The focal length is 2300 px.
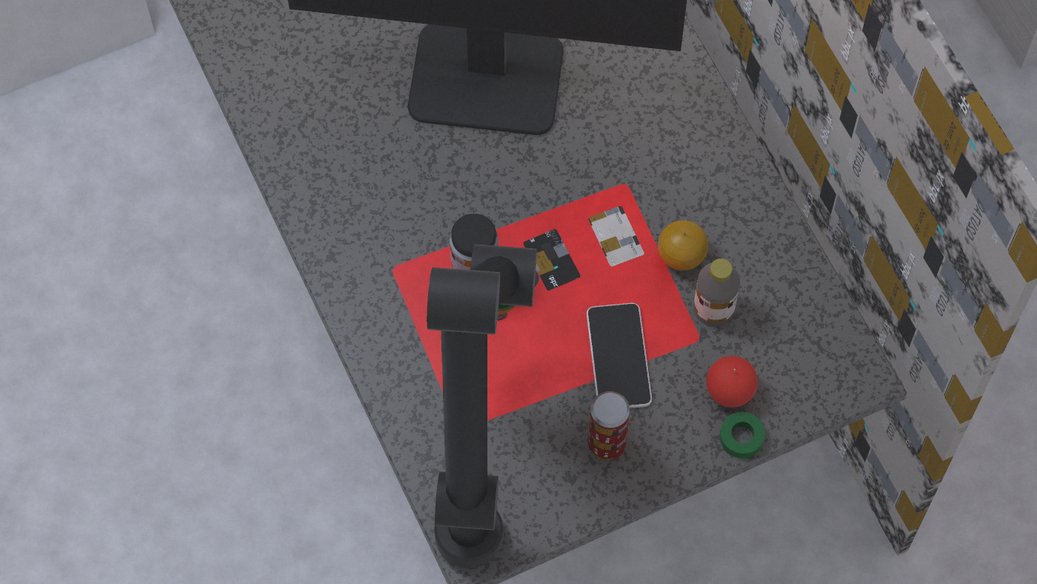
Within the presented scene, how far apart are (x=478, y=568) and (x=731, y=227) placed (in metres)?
0.635

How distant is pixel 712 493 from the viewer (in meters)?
4.115

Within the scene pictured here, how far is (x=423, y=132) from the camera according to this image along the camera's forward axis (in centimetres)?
342.4

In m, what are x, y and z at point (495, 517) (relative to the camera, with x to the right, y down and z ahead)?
(-0.030, 0.300, 3.055)

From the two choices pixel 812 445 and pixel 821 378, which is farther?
pixel 812 445

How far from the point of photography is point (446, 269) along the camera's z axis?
2.627 m

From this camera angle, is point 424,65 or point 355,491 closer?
point 424,65

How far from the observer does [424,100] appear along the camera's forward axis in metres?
3.435

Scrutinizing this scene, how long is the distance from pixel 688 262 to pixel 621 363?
17.4cm

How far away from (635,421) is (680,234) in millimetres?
276

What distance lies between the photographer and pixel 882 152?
3.328m

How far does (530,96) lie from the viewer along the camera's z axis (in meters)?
3.438

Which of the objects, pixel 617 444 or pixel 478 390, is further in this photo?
pixel 617 444

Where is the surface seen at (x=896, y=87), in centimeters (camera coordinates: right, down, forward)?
(52.2, -28.2, 317.6)

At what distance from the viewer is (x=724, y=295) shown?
3203 mm

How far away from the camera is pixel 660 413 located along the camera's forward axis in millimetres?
3236

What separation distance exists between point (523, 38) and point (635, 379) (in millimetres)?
579
